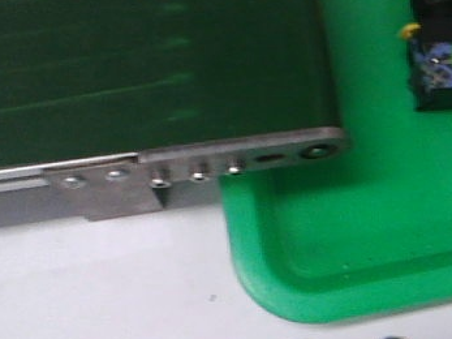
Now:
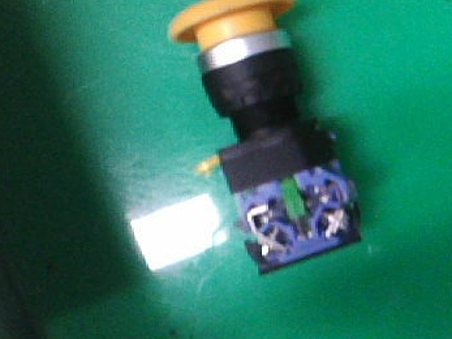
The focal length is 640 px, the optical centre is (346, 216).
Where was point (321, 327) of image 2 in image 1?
[443, 161]
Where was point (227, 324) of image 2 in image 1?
[385, 142]
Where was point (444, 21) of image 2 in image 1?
out of view
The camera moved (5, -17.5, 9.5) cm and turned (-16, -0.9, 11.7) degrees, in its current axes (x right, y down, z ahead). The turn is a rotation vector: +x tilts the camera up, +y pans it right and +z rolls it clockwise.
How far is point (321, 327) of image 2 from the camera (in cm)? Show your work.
Same point in image 1: (443, 161)
Lens distortion: small
Without the rotation = (443, 161) rotated by (16, 0.9, -11.7) degrees = (427, -49)
Disparity in y = -49 - 327 = -376 px
Pixels from centre = -49 - 216 = -265 px
Depth = (focal length · move down - pixels from centre · move ahead) / disparity = (640 · (-17.5) - (-265) · 9.5) / (-376) = (-11200 - (-2517.5)) / (-376) = -8682.5 / (-376) = 23.1 cm
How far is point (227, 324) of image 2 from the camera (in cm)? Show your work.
Same point in image 1: (385, 142)
Lens distortion: small
Without the rotation = (385, 142) rotated by (16, 0.9, -11.7) degrees = (362, -57)
Disparity in y = -57 - 324 = -381 px
Pixels from centre = -57 - 216 = -273 px
Depth = (focal length · move down - pixels from centre · move ahead) / disparity = (640 · (-17.5) - (-273) · 9.5) / (-381) = (-11200 - (-2593.5)) / (-381) = -8606.5 / (-381) = 22.6 cm
